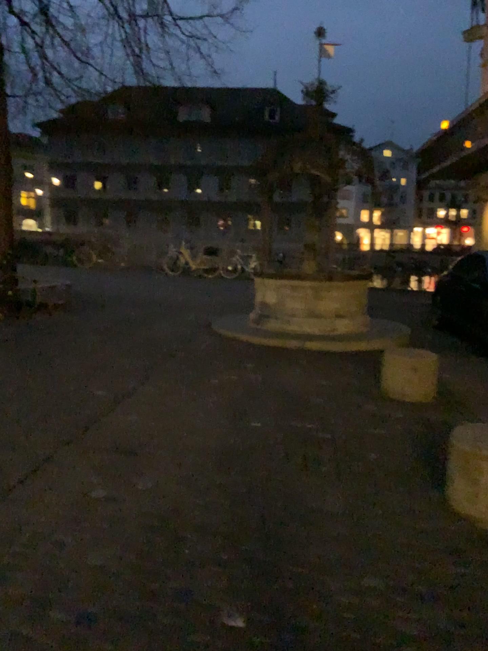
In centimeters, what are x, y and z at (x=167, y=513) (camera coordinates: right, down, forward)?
(-36, 94, 263)

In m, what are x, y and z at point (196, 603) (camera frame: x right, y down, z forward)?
(-0.17, 1.04, 2.00)

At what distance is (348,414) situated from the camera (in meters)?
4.38

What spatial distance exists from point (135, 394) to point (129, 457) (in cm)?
135

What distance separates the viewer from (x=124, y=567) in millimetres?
2188

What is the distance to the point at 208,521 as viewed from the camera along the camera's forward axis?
8.48ft

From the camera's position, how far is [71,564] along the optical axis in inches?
86.2

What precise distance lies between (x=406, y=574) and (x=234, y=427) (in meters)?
1.90

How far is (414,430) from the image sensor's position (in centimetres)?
408

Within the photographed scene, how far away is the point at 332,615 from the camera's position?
196cm

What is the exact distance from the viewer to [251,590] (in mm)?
2082

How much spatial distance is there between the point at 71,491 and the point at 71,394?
176 cm

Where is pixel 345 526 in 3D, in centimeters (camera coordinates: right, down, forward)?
(49, 100, 261)

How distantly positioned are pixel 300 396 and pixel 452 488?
2.13 m

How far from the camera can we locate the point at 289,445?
144 inches

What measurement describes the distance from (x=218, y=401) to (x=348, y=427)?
1104mm

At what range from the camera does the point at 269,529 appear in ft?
8.36
